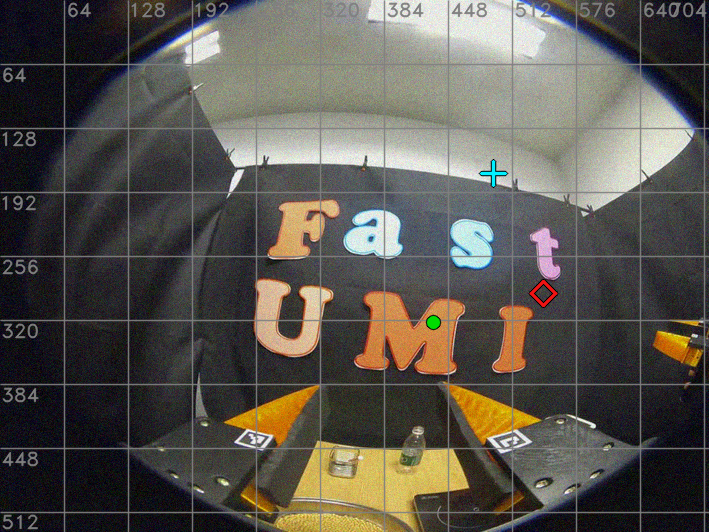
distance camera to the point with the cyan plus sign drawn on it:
193.3 cm
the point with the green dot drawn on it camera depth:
79.5 cm
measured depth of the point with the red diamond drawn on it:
74.9 cm
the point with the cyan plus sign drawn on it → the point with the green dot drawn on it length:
206.8 cm
